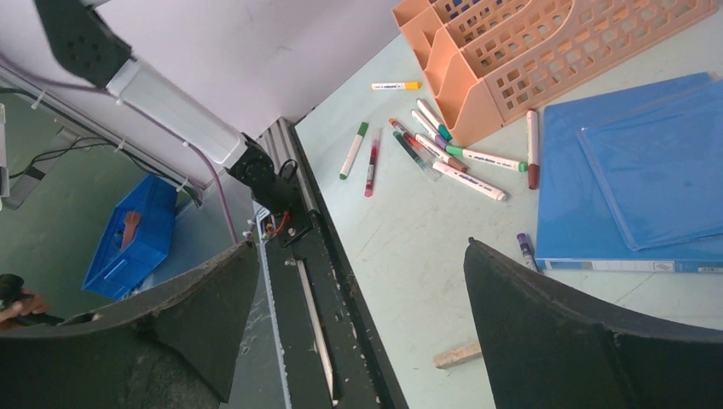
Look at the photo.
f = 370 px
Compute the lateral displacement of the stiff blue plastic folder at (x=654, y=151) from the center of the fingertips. Maybe 29.1 cm right.
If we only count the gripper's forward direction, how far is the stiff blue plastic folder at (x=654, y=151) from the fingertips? Something like 18.8 cm.
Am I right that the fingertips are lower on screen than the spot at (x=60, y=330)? No.
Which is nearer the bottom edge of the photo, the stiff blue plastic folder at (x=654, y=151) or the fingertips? The fingertips are nearer the bottom of the photo than the stiff blue plastic folder at (x=654, y=151).
